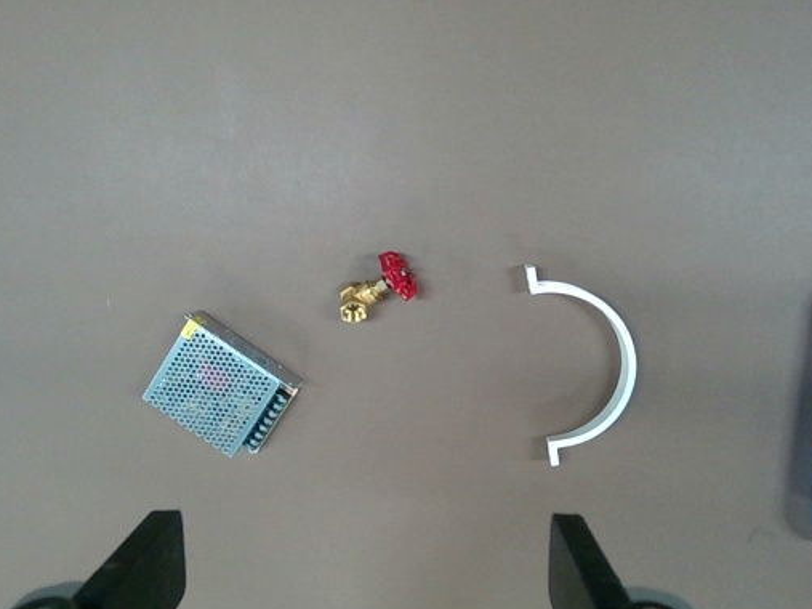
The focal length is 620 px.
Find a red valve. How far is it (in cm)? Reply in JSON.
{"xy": [397, 278], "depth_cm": 57.3}
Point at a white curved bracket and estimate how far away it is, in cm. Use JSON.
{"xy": [612, 411], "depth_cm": 59.9}
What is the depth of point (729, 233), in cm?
58.6
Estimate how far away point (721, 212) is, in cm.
58.3
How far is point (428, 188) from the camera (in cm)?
60.2
